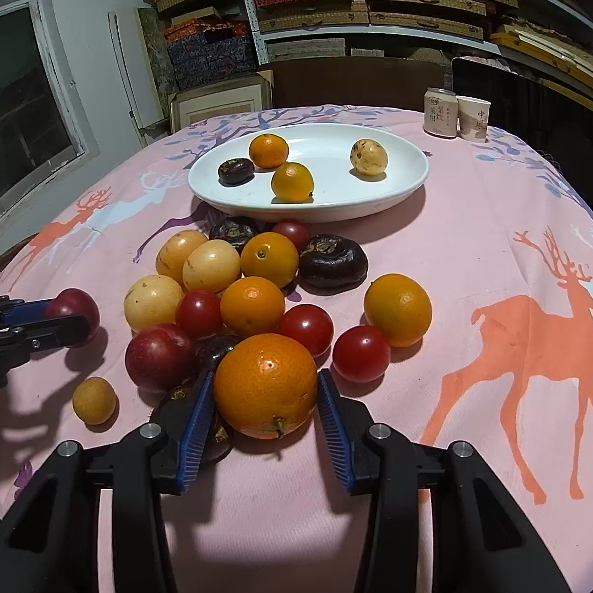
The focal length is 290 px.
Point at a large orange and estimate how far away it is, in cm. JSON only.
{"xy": [266, 385], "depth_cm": 10.4}
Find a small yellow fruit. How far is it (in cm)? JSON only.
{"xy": [94, 400], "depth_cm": 13.1}
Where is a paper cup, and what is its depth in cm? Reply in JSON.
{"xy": [472, 119], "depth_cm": 33.0}
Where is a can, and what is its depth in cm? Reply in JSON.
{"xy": [441, 112], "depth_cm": 34.6}
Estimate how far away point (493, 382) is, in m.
0.11
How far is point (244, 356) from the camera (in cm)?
11.2
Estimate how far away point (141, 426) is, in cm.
7.7
